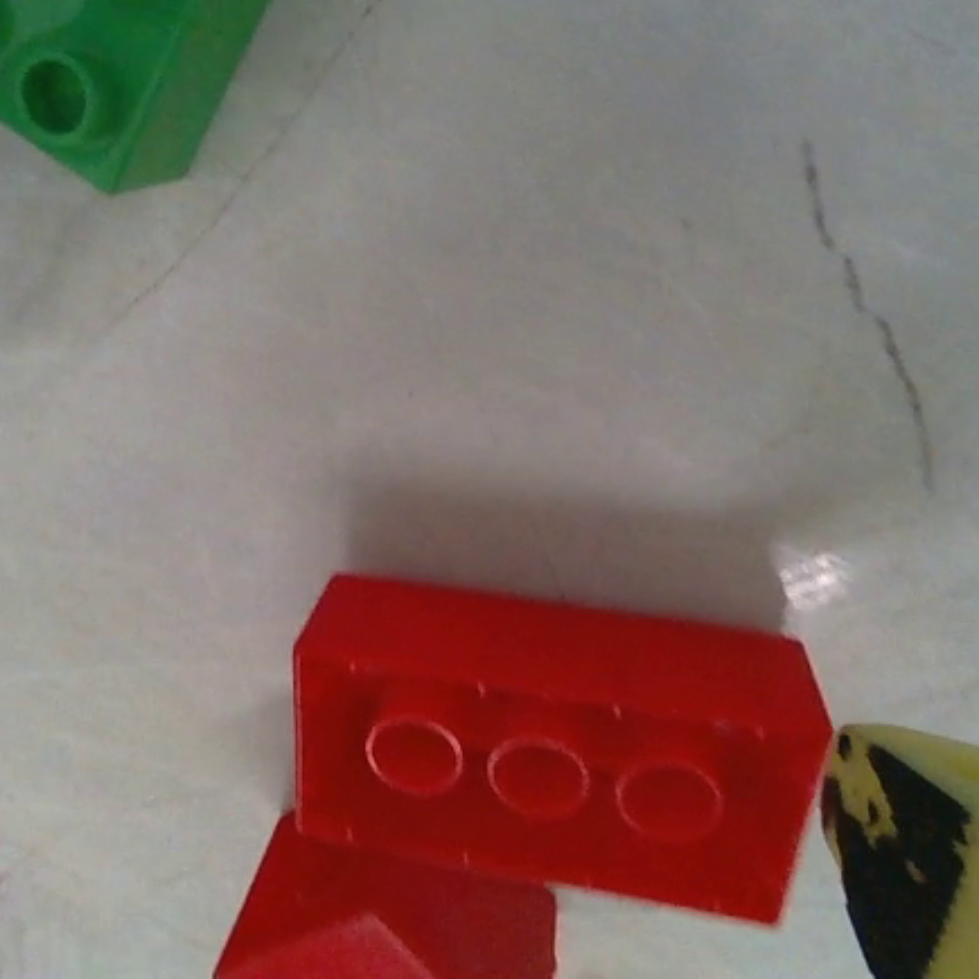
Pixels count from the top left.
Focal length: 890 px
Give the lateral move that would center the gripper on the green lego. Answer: left 3.1 centimeters
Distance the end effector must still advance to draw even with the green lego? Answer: 3.1 centimeters
